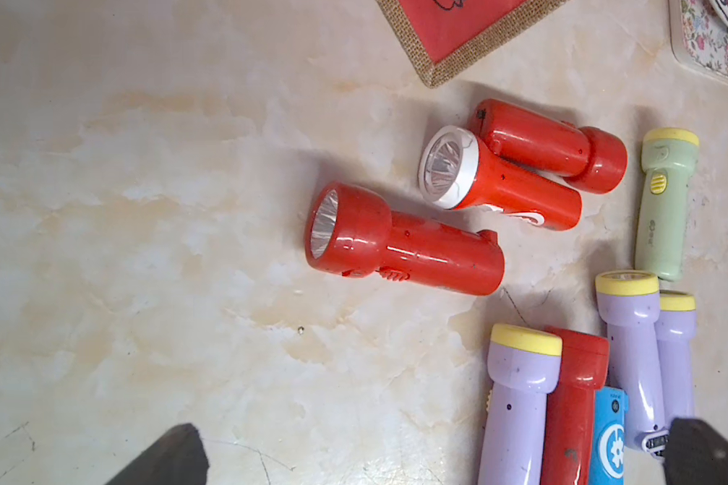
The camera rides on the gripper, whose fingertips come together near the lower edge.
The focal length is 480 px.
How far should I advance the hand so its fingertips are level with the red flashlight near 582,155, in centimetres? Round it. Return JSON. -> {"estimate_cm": 26}
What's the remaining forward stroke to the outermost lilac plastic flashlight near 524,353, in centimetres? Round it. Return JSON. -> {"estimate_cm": 16}
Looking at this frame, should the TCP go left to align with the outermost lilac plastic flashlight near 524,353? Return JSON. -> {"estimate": false}
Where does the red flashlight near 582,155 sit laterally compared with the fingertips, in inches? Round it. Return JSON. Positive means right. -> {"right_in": 4}
